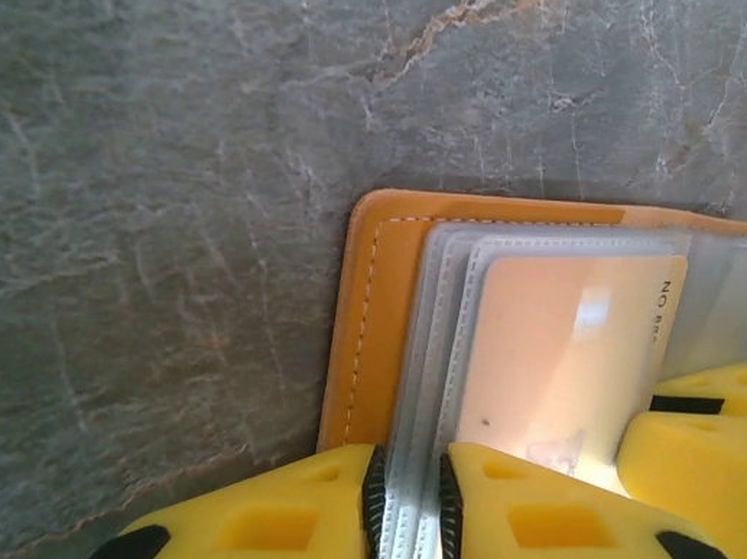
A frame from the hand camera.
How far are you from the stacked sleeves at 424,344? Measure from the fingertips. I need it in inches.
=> 0.9 inches
